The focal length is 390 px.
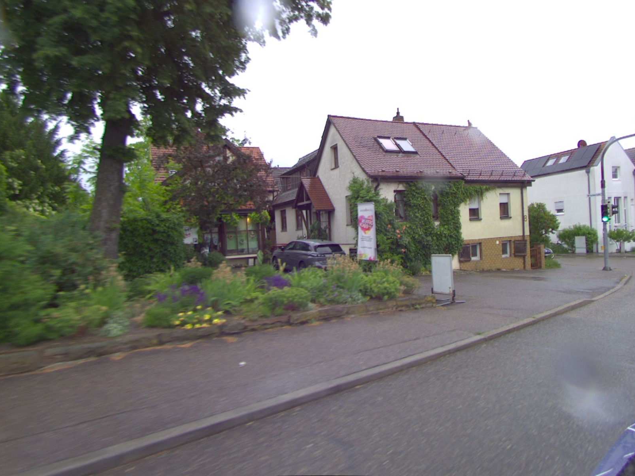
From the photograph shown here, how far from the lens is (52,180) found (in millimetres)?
19414

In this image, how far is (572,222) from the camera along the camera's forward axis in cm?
3688

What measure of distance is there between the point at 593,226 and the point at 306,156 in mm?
26766

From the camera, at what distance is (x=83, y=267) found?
6367 millimetres

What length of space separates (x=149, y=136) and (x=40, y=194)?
39.4 ft

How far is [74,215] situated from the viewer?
23.3 ft

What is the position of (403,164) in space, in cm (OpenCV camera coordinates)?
(383, -316, 1743)

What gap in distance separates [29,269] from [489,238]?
1867 cm

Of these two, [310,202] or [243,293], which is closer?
[243,293]

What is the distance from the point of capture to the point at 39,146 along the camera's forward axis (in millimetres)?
17933

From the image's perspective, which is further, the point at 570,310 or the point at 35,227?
the point at 570,310

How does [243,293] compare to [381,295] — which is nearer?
[243,293]

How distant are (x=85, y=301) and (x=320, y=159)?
16833 millimetres

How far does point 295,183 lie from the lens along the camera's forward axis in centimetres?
2531

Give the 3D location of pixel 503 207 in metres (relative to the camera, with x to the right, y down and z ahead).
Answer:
(9.39, -1.49, 19.72)

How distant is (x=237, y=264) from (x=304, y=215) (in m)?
4.58

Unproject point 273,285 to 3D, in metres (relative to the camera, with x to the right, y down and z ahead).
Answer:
(-0.76, 0.80, 6.87)

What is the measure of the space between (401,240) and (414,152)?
16.2 feet

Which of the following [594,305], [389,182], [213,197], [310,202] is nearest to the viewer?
[594,305]

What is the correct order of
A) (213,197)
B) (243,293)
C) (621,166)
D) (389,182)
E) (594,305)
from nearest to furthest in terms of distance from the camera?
(243,293) < (594,305) < (213,197) < (389,182) < (621,166)

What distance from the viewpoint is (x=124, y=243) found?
1173 centimetres

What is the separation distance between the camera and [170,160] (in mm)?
14814

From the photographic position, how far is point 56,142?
19551 millimetres
